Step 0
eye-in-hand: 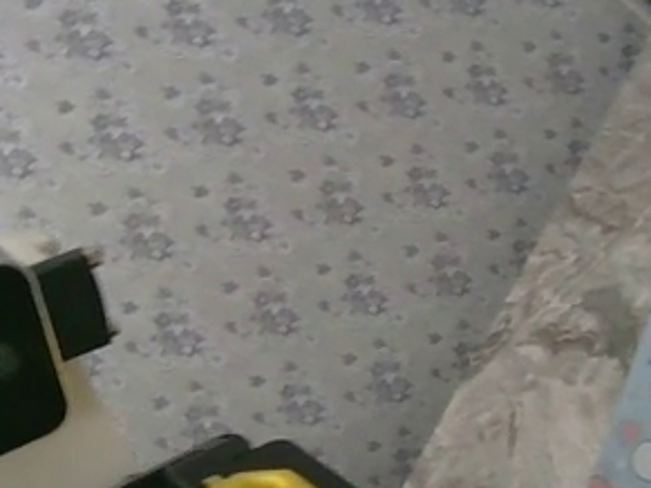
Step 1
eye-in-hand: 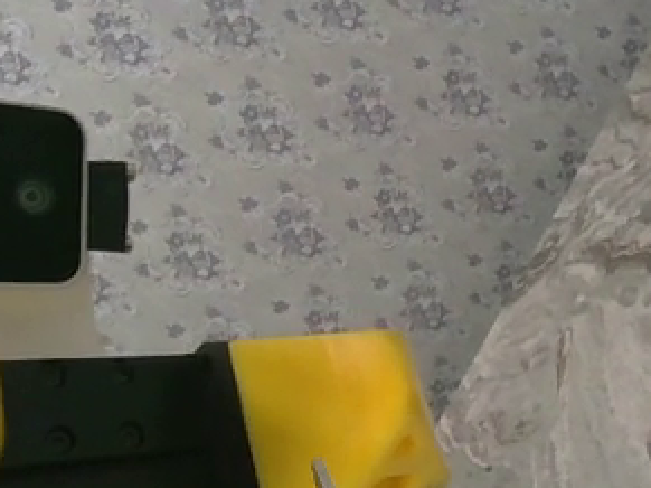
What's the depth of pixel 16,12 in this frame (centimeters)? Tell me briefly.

About 65.3 cm from the camera.

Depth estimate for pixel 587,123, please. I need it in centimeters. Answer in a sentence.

Its depth is about 77.1 cm.

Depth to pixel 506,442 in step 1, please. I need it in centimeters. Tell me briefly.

58.7 cm, roughly.

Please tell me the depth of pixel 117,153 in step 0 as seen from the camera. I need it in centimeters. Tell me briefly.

Approximately 74.4 cm.

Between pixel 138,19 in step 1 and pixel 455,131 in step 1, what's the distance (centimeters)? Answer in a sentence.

I get 27.2 cm.

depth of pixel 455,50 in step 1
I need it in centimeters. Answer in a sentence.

It's 73.6 cm away.

